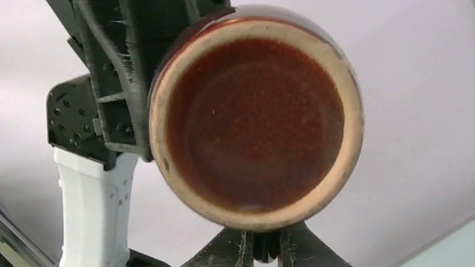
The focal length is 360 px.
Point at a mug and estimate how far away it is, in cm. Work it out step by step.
Position in the image: (255, 127)
Endpoints: (149, 118), (362, 118)
Span in pixels = 362 - 149 = 213 px
Real span: about 5.1 cm
Distance from the camera = focal length * real span / span in pixels = 360 * 5.1 / 213 = 8.6 cm
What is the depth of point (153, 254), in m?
0.761
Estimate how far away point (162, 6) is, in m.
0.159
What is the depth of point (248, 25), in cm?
7.8
